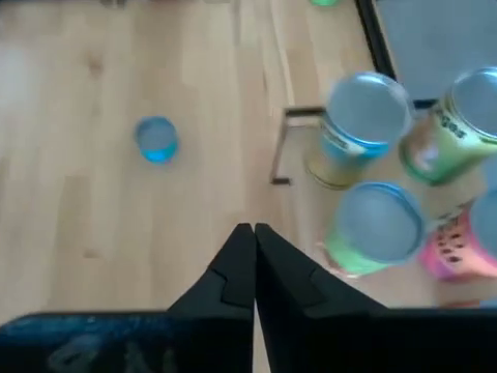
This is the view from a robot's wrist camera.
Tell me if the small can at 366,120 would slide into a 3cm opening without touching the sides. No.
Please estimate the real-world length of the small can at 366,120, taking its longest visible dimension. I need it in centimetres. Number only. 11.1
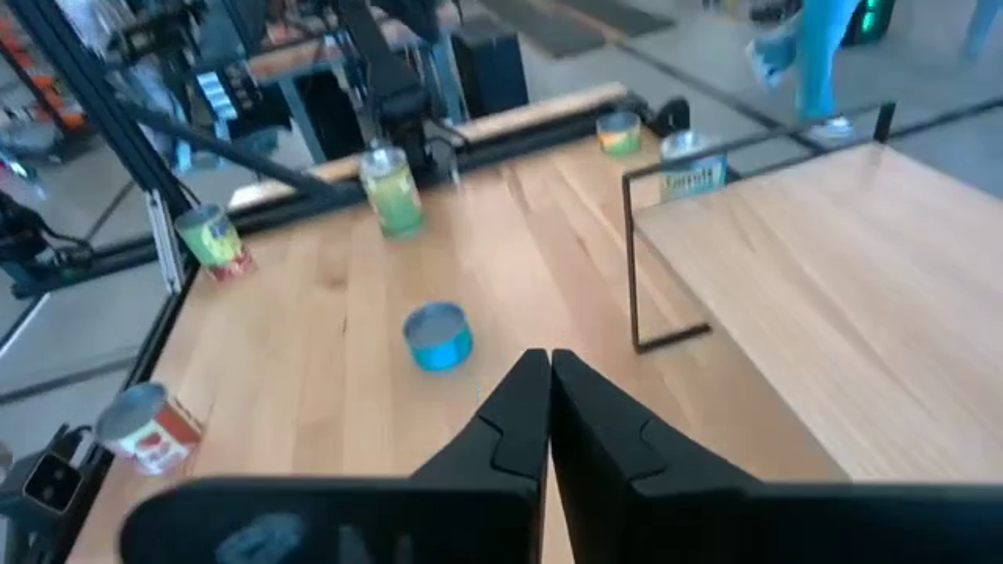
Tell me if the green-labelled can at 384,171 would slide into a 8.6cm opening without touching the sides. Yes.
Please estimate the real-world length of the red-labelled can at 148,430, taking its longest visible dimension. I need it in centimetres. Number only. 8.6
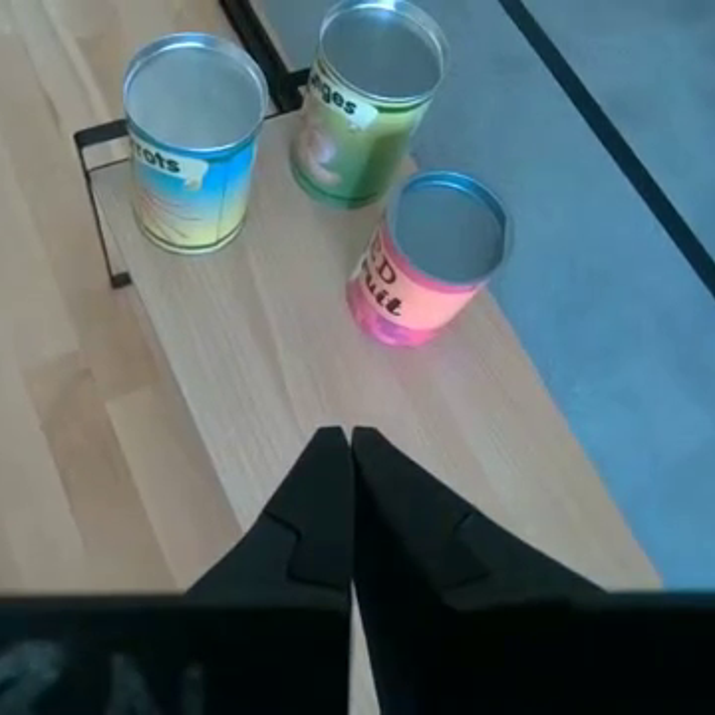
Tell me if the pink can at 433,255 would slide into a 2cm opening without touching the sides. No.
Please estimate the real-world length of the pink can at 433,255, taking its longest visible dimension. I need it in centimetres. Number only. 9.8
